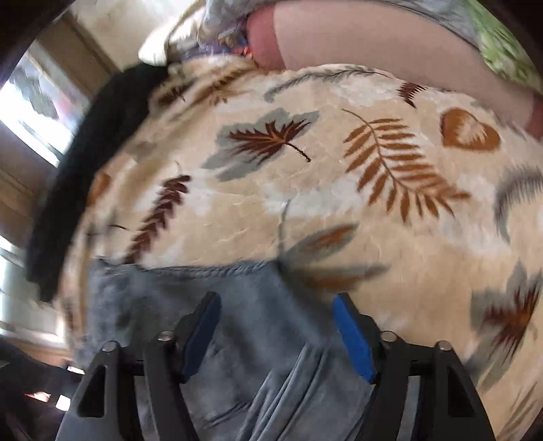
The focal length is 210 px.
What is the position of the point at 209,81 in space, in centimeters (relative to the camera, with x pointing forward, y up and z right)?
(34.9, 35.1, -14.6)

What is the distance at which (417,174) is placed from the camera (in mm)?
186

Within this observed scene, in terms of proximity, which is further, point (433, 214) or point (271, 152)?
point (271, 152)

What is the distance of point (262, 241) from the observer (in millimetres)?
206

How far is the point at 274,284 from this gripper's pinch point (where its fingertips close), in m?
0.050

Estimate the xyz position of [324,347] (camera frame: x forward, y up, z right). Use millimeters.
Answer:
(145, -85, 38)

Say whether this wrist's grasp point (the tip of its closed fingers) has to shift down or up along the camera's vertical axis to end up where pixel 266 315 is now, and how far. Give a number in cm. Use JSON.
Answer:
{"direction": "down", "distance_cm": 2.8}

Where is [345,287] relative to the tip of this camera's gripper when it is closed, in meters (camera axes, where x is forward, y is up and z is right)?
(0.044, -0.006, 0.061)

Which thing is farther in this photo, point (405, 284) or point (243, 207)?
point (243, 207)

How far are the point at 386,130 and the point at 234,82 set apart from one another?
326 millimetres

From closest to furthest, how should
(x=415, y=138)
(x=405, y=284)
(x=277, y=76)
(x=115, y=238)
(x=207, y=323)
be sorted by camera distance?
(x=207, y=323)
(x=405, y=284)
(x=415, y=138)
(x=115, y=238)
(x=277, y=76)

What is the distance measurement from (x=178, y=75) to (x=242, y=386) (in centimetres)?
67.0

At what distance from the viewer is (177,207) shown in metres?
0.252

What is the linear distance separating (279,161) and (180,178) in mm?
145

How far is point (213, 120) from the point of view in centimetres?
30.8

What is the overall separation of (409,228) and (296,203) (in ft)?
0.387

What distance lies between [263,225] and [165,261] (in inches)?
5.16

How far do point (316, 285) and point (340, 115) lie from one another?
0.748ft

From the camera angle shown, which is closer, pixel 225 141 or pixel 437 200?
pixel 437 200

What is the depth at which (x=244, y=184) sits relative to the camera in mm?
237

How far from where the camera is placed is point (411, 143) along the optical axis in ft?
0.656

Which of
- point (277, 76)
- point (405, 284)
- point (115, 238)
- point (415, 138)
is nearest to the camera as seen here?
point (405, 284)

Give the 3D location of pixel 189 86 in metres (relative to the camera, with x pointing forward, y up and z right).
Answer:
(0.368, 0.365, -0.204)

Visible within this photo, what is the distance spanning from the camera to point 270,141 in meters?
0.254

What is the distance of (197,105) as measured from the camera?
1.062 ft

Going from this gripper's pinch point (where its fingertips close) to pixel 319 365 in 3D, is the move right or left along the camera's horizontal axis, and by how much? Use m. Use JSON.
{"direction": "right", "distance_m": 0.034}

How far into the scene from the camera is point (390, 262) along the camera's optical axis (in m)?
0.169
